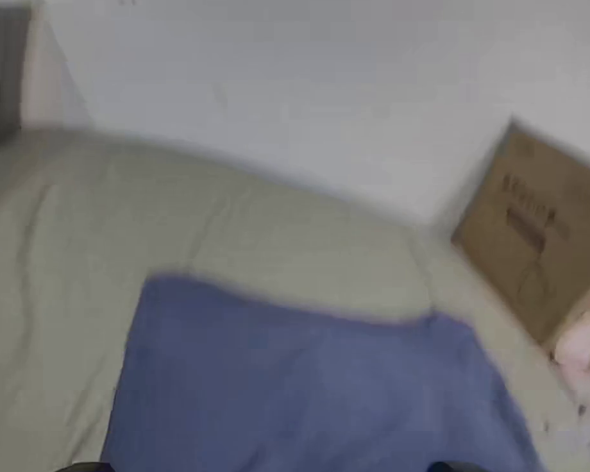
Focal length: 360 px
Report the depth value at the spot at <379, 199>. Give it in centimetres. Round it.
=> Somewhere near 123 cm.
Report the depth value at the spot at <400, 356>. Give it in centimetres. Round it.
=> Somewhere near 54 cm.
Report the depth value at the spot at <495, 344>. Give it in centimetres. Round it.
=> Somewhere near 72 cm.
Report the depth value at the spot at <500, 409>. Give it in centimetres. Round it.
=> Somewhere near 51 cm.
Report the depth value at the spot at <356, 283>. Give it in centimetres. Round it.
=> Somewhere near 70 cm.
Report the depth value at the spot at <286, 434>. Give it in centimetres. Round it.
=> Somewhere near 35 cm.
